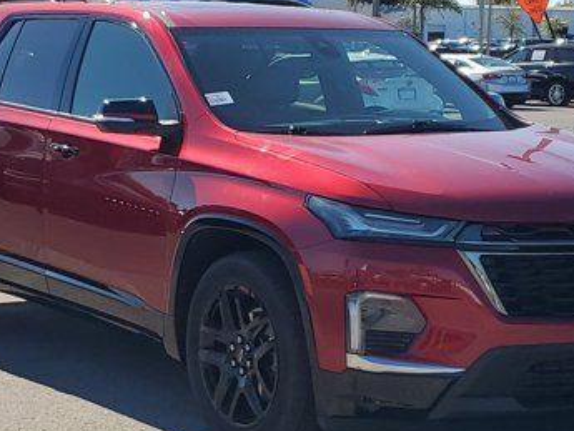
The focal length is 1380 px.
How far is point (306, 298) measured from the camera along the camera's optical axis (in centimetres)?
515

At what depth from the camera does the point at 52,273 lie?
6.64m

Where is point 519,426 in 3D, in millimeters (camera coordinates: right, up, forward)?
(1007, -913, 6005)

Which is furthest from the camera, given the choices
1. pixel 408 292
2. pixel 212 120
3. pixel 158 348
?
pixel 158 348

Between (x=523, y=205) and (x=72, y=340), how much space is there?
3.41m

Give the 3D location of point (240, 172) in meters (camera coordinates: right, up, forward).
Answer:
(-0.19, 0.17, 5.53)

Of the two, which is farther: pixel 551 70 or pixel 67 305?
pixel 551 70

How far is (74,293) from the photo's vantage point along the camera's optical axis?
21.3 feet

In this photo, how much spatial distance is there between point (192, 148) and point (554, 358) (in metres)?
1.79

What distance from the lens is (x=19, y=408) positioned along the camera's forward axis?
6.20 metres

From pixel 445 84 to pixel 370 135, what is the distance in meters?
1.10

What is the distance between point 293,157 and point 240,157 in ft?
0.94

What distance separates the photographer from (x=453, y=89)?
681cm

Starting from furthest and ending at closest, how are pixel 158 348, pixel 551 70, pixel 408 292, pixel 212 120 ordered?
pixel 551 70
pixel 158 348
pixel 212 120
pixel 408 292

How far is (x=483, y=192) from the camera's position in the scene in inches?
200

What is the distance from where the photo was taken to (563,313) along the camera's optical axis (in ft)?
16.6

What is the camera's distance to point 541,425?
6.04m

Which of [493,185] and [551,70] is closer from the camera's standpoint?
[493,185]

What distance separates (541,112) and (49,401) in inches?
1165

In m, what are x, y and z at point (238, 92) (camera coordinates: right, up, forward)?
(-0.21, 0.54, 6.07)

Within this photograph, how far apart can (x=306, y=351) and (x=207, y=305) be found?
59 centimetres

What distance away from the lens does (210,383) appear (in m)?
5.72

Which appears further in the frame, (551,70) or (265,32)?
(551,70)
